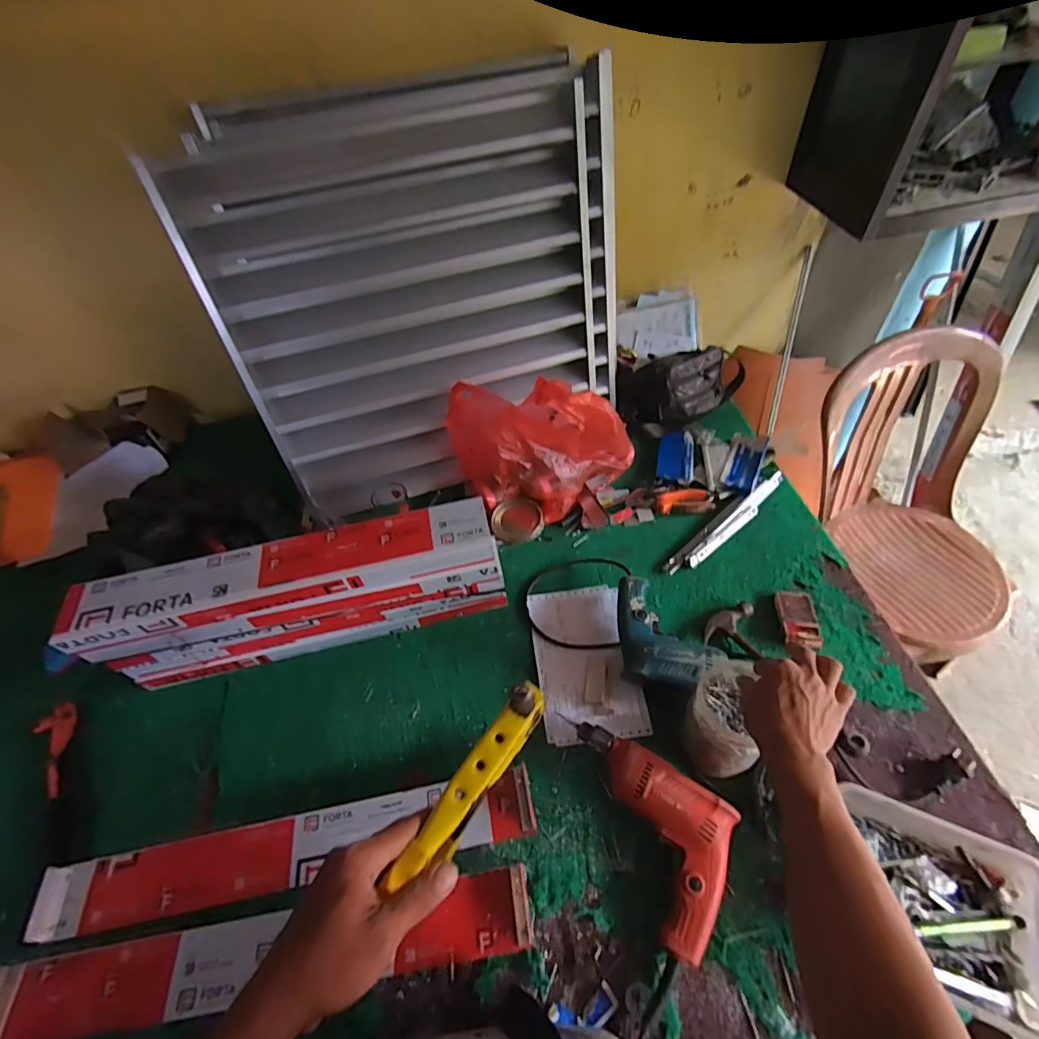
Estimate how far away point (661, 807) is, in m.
0.585
